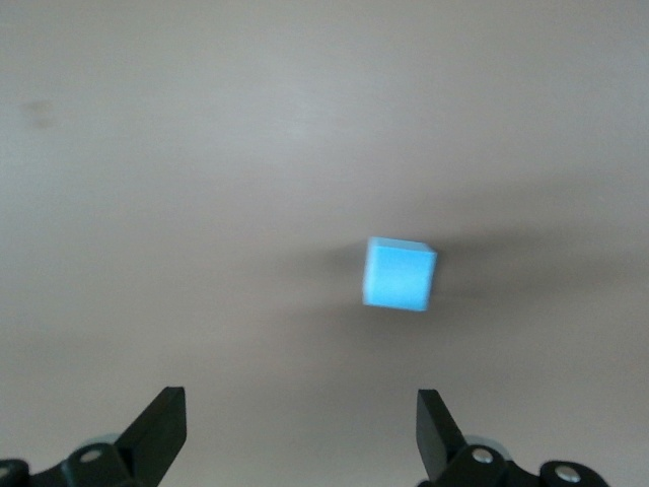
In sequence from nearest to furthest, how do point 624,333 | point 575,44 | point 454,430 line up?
point 454,430 < point 575,44 < point 624,333

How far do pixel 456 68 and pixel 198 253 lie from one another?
344 mm

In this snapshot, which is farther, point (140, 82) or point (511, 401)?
point (511, 401)

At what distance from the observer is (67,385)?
1.640 feet

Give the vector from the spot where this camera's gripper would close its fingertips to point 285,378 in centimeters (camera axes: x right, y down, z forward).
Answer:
(-4.2, 9.9, 31.9)

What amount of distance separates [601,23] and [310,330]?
0.439 metres

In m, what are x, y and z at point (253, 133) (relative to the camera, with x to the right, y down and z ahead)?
(-0.080, -0.123, 0.423)

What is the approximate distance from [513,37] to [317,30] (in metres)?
0.197

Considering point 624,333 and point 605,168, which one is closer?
point 605,168

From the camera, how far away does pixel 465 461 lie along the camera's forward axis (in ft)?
0.335

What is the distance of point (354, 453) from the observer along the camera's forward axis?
0.500 metres

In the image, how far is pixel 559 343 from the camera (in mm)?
455

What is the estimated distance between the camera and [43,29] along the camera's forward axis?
16.12 inches

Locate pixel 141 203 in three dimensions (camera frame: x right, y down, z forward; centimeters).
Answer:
(-21.2, -5.1, 44.5)

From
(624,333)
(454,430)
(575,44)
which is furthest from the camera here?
(624,333)

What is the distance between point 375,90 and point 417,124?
0.183 ft

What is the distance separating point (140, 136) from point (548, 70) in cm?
43.5

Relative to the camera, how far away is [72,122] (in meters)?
0.429

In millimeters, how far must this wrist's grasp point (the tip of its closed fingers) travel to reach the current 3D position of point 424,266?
275

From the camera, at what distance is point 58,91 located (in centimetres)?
42.2

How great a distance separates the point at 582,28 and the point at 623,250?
23.5cm

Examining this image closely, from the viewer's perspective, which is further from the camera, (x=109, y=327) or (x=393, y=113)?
(x=109, y=327)

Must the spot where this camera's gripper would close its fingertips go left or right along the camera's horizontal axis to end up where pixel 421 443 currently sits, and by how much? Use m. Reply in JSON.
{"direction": "right", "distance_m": 0.045}

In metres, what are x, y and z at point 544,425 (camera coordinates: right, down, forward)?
(0.265, 0.217, 0.476)

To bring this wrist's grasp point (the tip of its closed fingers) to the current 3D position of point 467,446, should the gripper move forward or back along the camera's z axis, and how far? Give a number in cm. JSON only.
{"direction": "back", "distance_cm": 5.5}

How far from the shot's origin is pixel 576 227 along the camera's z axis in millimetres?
427

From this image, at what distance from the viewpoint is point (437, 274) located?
0.447m
